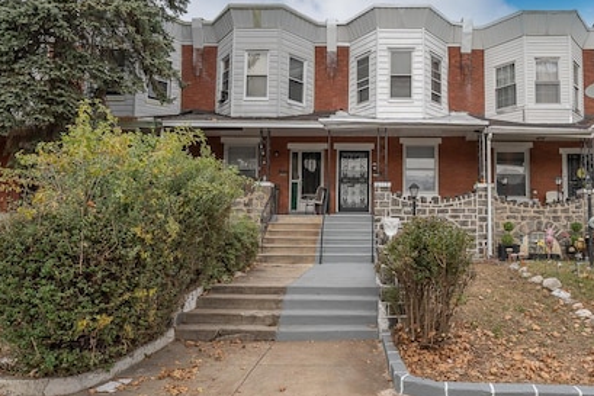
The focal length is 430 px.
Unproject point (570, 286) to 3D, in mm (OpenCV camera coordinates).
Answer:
(4753, 1542, 6838)

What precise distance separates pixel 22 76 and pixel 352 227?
8.29 m

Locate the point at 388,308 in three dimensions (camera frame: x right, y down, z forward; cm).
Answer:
(121, 144, 547)

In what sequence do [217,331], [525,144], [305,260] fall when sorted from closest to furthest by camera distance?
[217,331] < [305,260] < [525,144]

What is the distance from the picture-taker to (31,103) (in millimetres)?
10774

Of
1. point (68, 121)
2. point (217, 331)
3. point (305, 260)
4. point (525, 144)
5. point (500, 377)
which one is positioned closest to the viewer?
point (500, 377)

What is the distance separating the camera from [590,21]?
14.0 metres

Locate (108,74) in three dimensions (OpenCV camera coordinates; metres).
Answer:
(-4.41, -2.95, 11.14)

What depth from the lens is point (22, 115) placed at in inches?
421

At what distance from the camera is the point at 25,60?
10.8m

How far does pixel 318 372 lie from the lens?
4.57 m

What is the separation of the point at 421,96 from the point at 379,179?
301cm

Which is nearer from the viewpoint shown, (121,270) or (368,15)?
(121,270)

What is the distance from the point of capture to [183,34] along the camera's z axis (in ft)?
53.6

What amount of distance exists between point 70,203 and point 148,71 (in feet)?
27.5

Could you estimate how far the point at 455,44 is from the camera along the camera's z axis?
48.0 feet

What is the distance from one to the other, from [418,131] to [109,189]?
413 inches

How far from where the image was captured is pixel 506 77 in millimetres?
13903

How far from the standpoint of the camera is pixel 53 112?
10807 millimetres

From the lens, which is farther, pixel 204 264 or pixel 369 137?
pixel 369 137

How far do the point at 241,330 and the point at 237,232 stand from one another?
230 cm

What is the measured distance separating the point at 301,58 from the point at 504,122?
7182 mm

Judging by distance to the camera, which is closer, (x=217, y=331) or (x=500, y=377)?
(x=500, y=377)
